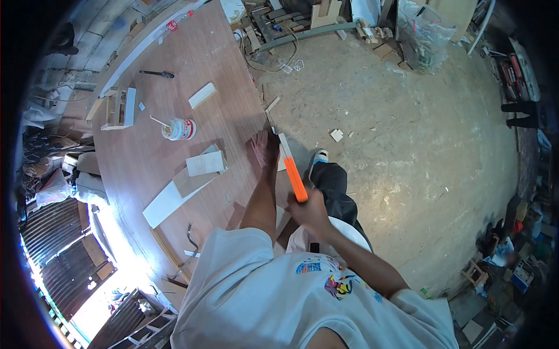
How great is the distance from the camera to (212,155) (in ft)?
1.884

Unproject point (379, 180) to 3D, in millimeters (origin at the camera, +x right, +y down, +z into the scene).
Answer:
(751, 3, 1369)

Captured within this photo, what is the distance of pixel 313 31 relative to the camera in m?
1.075

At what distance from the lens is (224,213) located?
672 millimetres

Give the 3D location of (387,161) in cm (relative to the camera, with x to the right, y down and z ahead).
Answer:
(81.5, -15.5, 132.4)

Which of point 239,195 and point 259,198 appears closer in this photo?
point 259,198

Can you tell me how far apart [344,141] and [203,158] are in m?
1.075

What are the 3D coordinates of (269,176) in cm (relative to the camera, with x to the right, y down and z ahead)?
(-5.6, -1.2, 50.5)

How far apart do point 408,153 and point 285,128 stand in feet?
3.558

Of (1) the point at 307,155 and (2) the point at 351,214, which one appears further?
(1) the point at 307,155

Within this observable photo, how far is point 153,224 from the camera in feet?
2.322

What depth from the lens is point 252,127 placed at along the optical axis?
1.947 ft

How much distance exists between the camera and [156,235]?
73.7 cm

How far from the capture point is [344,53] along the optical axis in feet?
3.717

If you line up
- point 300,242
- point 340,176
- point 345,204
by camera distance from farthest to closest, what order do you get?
point 340,176
point 345,204
point 300,242

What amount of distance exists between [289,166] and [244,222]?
15.8 centimetres

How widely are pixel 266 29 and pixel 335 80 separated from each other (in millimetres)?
735

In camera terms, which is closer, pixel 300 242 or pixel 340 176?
pixel 300 242

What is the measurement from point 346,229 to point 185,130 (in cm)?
62.5

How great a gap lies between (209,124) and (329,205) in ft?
1.672

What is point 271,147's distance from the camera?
0.540m

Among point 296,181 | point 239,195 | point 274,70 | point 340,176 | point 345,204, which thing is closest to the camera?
point 296,181

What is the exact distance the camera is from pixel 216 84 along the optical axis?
22.24 inches
